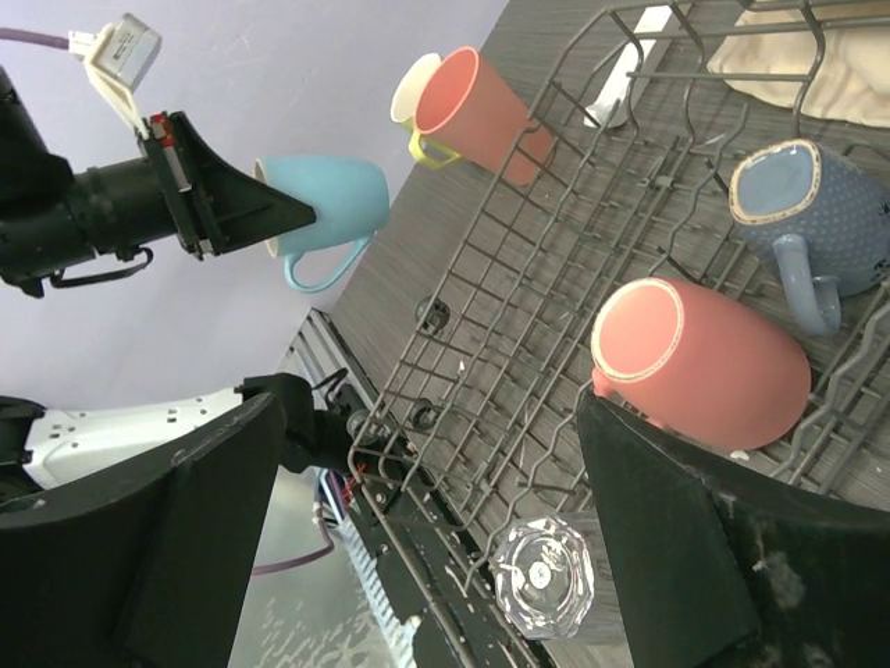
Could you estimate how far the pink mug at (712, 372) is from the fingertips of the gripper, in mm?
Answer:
approx. 178 millimeters
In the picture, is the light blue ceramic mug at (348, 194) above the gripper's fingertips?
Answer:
yes
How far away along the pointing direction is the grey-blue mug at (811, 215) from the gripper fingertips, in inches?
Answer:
approx. 5.1 inches
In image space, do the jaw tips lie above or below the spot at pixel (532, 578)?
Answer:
above
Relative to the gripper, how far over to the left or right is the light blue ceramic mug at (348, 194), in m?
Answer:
0.072 meters left
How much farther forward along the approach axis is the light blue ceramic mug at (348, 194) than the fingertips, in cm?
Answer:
approx. 30.1 centimeters
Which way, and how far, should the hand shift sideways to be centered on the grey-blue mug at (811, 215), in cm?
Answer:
18.0 centimeters right
